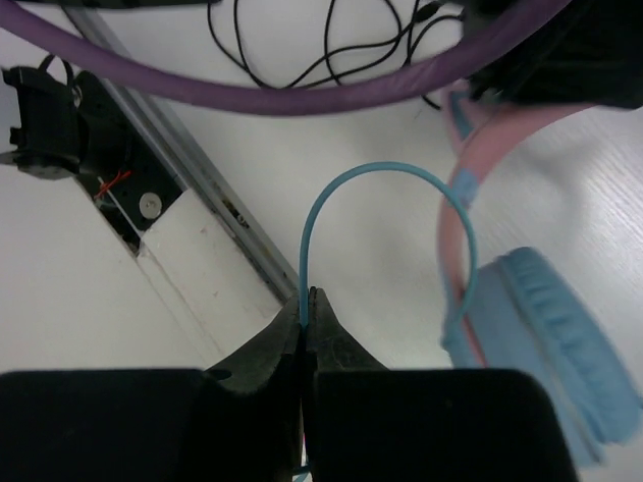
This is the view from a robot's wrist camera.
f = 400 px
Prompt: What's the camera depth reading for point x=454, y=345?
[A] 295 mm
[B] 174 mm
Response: [B] 174 mm

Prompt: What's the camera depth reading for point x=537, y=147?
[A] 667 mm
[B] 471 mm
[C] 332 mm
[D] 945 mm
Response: [C] 332 mm

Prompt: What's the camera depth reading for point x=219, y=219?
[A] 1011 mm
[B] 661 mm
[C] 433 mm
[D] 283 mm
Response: [C] 433 mm

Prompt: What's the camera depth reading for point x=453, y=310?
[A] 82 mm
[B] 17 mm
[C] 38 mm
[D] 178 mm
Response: [D] 178 mm

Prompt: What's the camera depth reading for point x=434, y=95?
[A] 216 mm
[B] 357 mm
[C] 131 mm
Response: [B] 357 mm

